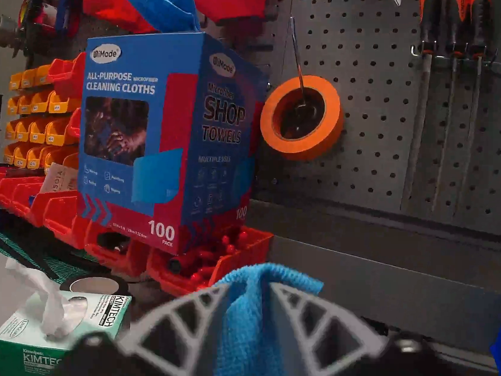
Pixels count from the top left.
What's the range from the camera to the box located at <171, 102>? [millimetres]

296

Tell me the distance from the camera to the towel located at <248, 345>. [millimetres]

117

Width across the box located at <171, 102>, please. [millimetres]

238

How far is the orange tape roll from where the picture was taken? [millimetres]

387

